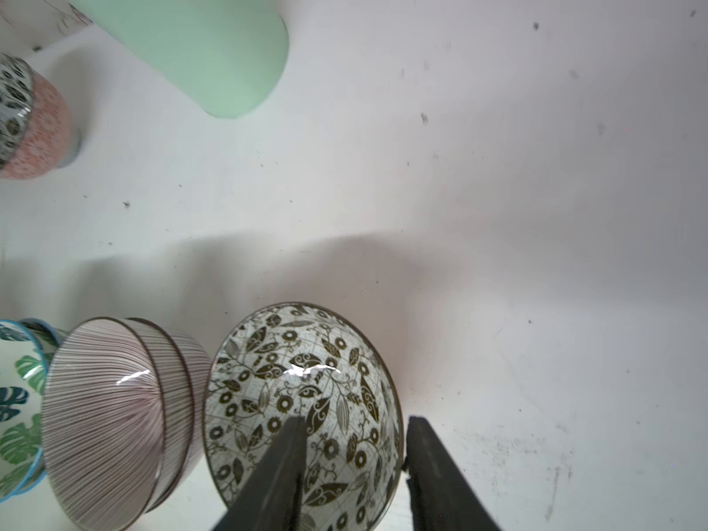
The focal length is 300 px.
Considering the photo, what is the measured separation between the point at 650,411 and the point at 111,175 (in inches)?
18.18

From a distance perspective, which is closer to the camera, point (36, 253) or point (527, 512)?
point (527, 512)

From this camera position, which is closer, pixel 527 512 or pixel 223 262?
pixel 527 512

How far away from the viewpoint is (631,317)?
0.528 feet

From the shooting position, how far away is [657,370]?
6.09 inches

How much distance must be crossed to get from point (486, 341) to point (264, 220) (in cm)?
18.0

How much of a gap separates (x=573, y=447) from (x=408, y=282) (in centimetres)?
12.0

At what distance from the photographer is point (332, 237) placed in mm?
221

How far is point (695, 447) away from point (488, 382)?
9.4 cm

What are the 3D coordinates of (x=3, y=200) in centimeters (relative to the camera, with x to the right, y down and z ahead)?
(-44.1, -7.6, 36.7)

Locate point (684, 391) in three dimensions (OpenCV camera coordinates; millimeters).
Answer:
(165, 59, 151)

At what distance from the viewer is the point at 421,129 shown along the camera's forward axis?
0.689 ft

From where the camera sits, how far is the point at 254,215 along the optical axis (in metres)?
0.245

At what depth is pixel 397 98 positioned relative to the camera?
0.219 meters

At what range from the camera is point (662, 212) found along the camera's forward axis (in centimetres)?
16.3

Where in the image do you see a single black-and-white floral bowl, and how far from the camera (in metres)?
(300, 390), 0.190 metres

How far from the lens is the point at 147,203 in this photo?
285 millimetres

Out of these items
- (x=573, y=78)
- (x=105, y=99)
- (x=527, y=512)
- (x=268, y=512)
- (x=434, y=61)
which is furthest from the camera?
(x=105, y=99)
